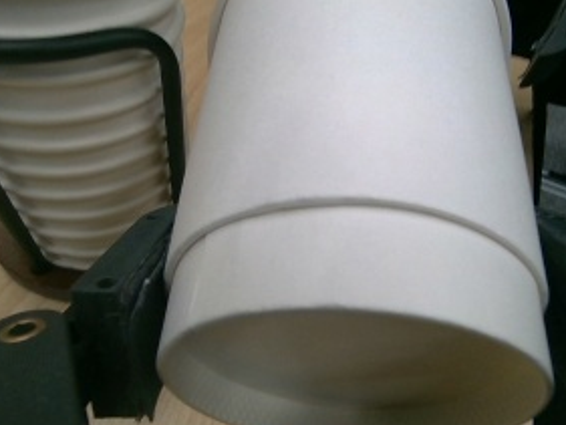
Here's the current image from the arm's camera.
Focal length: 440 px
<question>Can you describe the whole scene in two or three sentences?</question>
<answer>A white, cup-like cylinder fills much of the view, with its recessed round end facing the camera and dark gripper parts on either side. On the left, a stack of ridged white cups stands behind a dark frame. A light wood-coloured surface is visible underneath.</answer>
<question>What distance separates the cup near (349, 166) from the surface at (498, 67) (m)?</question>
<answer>0.042 m</answer>
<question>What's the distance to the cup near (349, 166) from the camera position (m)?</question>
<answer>0.059 m</answer>
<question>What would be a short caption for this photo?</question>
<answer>White cups beside a robot gripper</answer>
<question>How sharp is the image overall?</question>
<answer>The image is somewhat soft and grainy, without crisp fine detail.</answer>
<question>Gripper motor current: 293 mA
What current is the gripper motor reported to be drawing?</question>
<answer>The gripper motor is drawing 293 mA.</answer>
